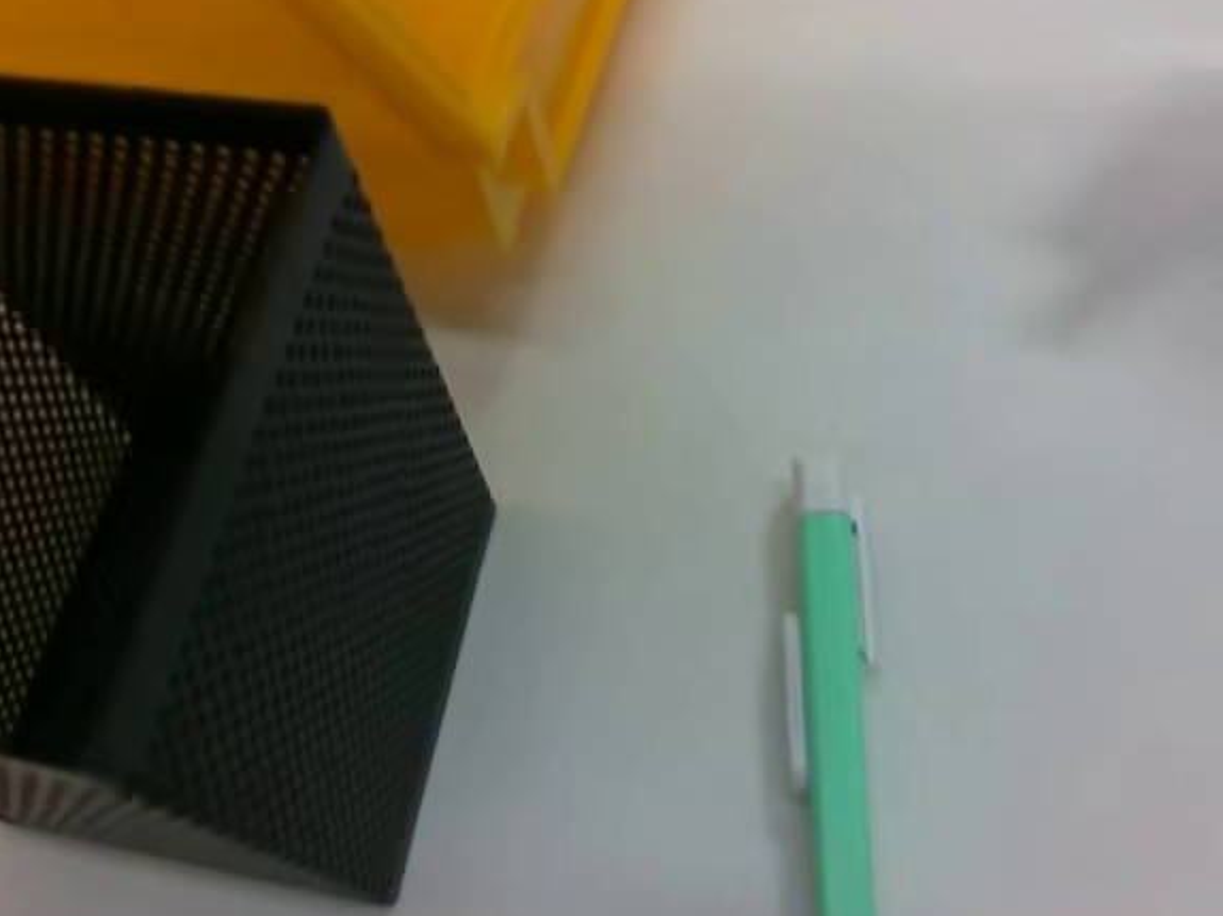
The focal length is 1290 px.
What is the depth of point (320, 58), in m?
0.189
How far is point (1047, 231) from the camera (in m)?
0.244
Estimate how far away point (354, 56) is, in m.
0.180
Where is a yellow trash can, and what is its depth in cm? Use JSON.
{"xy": [452, 64], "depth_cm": 19.2}
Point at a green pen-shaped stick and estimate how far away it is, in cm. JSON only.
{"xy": [832, 640], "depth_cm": 20.3}
